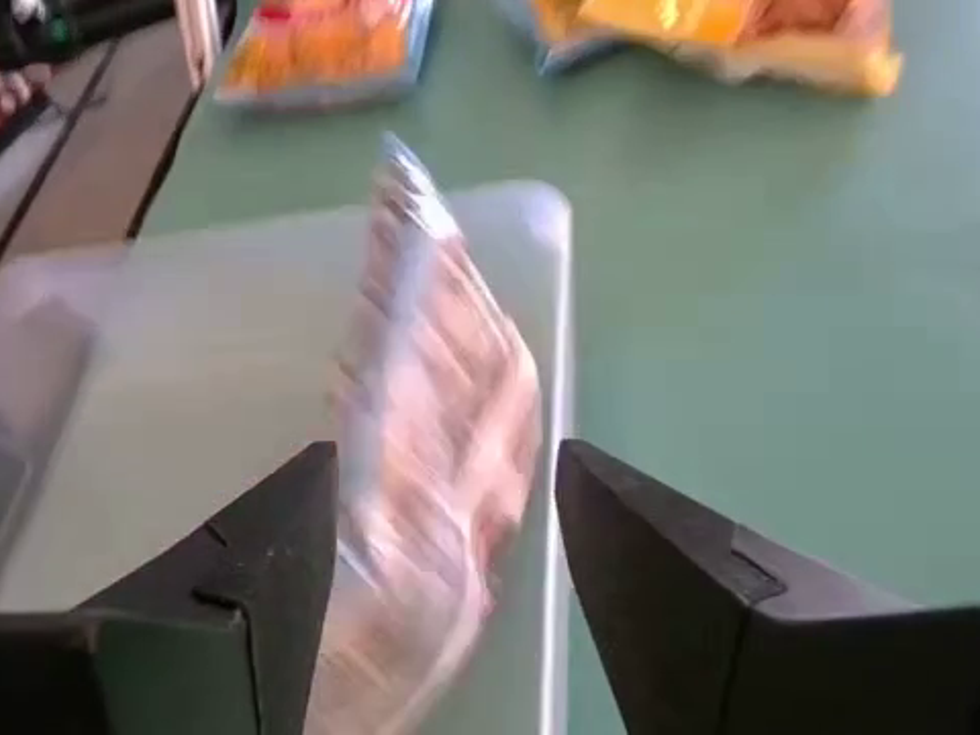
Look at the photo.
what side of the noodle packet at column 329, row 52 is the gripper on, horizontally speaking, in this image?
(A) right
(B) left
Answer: A
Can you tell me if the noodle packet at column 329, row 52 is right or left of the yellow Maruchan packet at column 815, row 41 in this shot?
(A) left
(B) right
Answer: A
